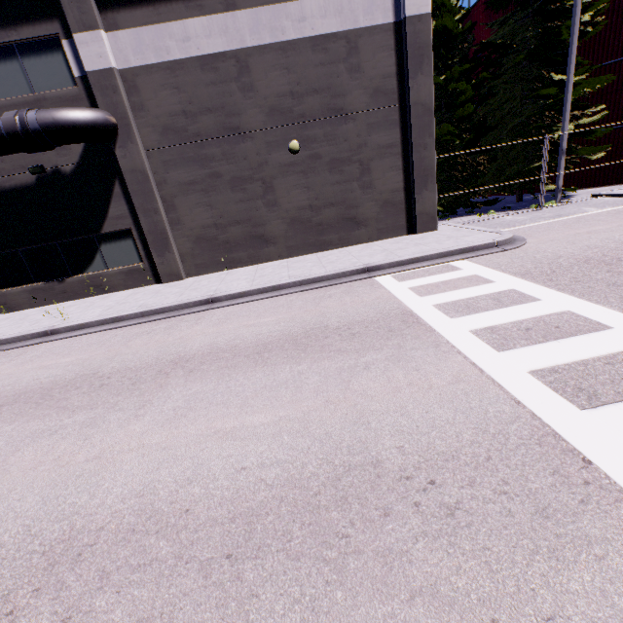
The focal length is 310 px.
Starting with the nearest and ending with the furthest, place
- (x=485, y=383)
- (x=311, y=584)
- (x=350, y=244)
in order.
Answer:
(x=311, y=584), (x=485, y=383), (x=350, y=244)

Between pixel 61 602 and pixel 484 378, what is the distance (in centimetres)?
498

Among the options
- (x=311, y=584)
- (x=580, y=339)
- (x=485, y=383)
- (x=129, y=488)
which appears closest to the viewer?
(x=311, y=584)

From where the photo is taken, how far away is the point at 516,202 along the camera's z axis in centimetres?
1777

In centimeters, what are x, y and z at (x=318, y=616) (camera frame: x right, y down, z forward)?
(5, 216, 220)

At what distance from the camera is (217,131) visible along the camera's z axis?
11.6 meters

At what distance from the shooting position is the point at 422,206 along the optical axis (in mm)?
13047

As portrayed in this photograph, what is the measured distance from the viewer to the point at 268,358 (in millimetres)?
5895

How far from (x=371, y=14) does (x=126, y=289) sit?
13.9 meters

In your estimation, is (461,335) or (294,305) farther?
(294,305)

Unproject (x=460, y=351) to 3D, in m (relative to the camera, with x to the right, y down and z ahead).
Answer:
(2.39, 0.64, 4.97)

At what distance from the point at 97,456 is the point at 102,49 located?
12.9 metres

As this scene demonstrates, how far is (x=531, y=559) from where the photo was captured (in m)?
2.29

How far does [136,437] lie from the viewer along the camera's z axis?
440 cm

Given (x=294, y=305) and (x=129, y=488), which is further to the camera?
(x=294, y=305)

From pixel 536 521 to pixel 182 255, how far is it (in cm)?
1333

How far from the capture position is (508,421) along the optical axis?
3.52 metres

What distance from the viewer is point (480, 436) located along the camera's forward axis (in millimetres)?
3389

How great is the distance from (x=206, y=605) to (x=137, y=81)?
46.9 ft

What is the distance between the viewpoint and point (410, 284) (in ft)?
27.5

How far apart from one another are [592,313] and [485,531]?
15.6 feet

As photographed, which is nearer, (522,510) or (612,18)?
(522,510)

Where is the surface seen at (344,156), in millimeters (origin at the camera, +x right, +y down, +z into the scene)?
(1288, -6133, 12305)
